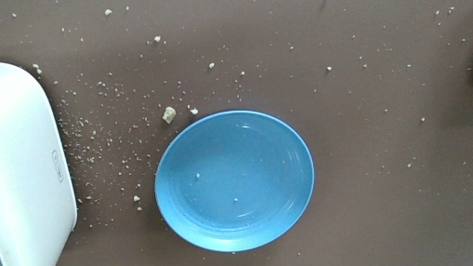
| camera range to the blue plate | 46.1 centimeters |
| breadth of the blue plate | 19.6 centimeters |
